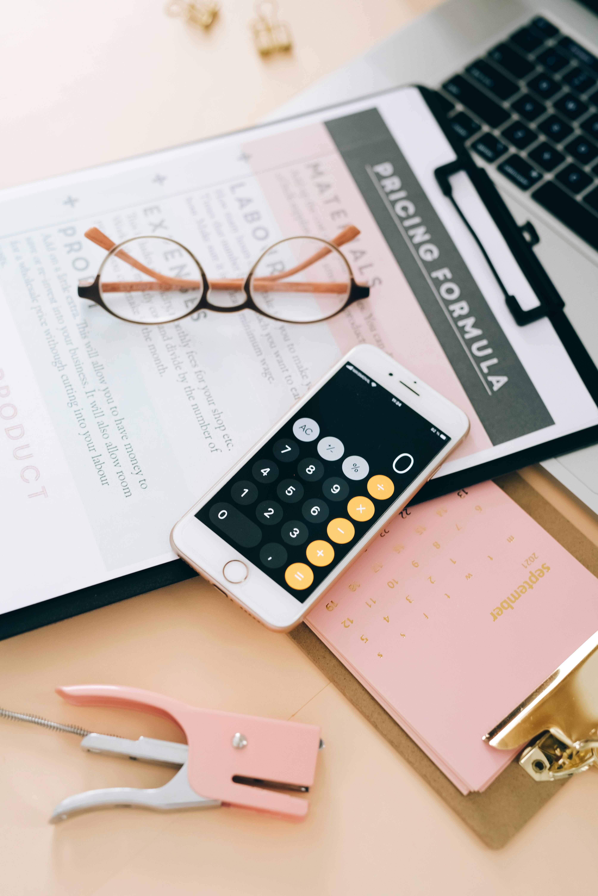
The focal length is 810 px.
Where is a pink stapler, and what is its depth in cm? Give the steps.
Position in the image: (204, 757)
Edges: (83, 744), (314, 770)
Size in the image = √((314 - 83)² + (770 - 744)²) = 232 px
Physical size ≈ 9.6 cm
Distance = focal length · physical size / size in the image = 810 · 9.6 / 232 = 33.5 cm
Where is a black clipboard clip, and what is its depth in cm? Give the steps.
Position in the image: (511, 237)
Edges: (457, 153), (549, 314)
Size in the image = √((549 - 457)² + (314 - 153)²) = 185 px
Physical size ≈ 9.6 cm
Distance = focal length · physical size / size in the image = 810 · 9.6 / 185 = 42.0 cm
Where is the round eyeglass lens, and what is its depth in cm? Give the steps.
Position in the image: (150, 280)
Edges: (99, 278), (202, 282)
Size in the image = √((202 - 99)² + (282 - 278)²) = 103 px
Physical size ≈ 5.1 cm
Distance = focal length · physical size / size in the image = 810 · 5.1 / 103 = 40.1 cm
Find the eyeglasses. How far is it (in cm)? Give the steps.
Position in the image: (188, 285)
Edges: (81, 282), (368, 288)
Size in the image = √((368 - 81)² + (288 - 282)²) = 287 px
Physical size ≈ 14.4 cm
Distance = focal length · physical size / size in the image = 810 · 14.4 / 287 = 40.6 cm
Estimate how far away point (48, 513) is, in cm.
35.8
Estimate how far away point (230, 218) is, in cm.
41.8
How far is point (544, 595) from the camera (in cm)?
37.0
